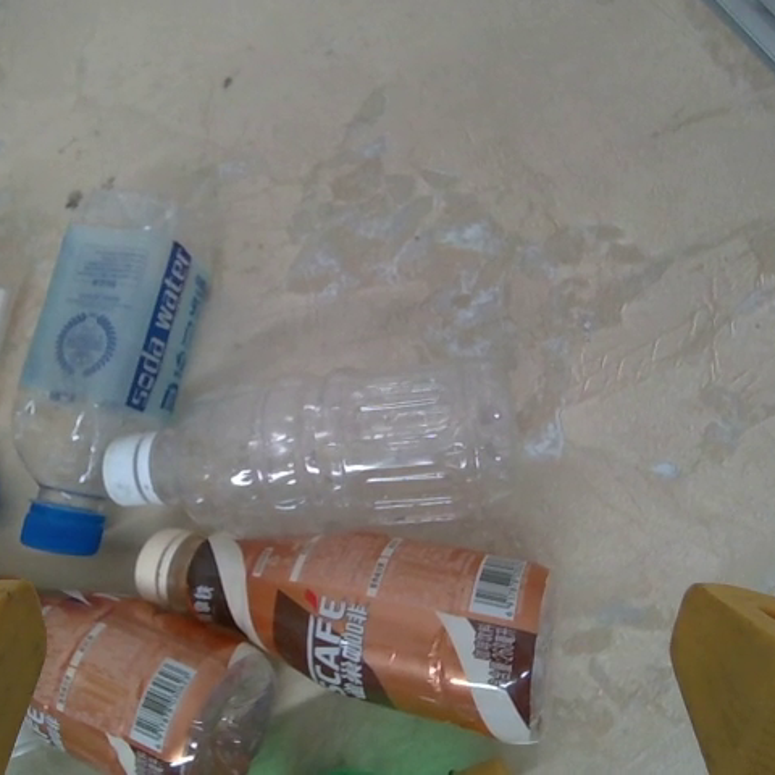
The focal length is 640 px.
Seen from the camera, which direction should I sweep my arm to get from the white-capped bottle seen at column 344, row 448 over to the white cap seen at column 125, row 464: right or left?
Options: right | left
left
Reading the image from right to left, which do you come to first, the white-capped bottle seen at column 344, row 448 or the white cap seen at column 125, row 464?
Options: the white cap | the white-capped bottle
the white-capped bottle
